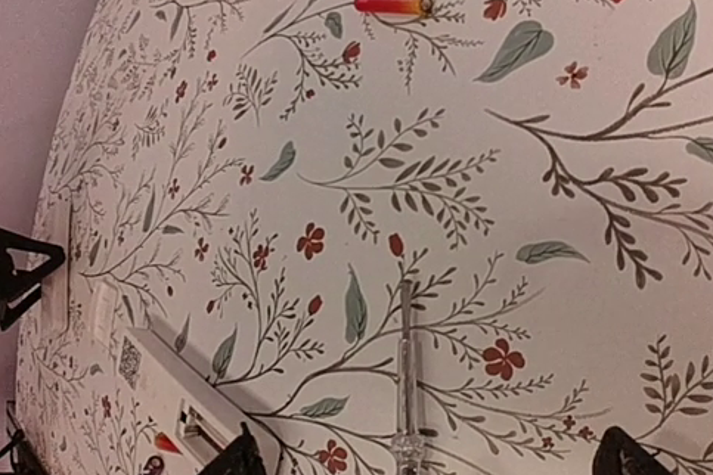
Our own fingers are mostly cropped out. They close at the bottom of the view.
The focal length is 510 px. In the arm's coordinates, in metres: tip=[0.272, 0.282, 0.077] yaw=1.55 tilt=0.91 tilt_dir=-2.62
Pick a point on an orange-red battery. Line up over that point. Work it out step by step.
Orange-red battery: at (408, 5)
Spot straight below the gripper: (547, 416)
Error right in the image ≈ -0.044 m
Error up in the image ≈ 0.170 m
Image right, in the arm's axes = (cos(yaw), sin(yaw)) = (cos(1.55), sin(1.55)) = (0.021, 1.000)
Image up, in the arm's axes = (-sin(yaw), cos(yaw)) = (-1.000, 0.021)
Move = error right · image right + error up · image up = -0.044 · (0.021, 1.000) + 0.170 · (-1.000, 0.021) = (-0.171, -0.040) m
Goal = tip + move = (0.272, 0.282) + (-0.171, -0.040) = (0.101, 0.242) m
Length of the move = √((-0.171)² + (-0.040)²) = 0.176 m
Already lined up (within 0.02 m)? 0.176 ≥ 0.02, so no
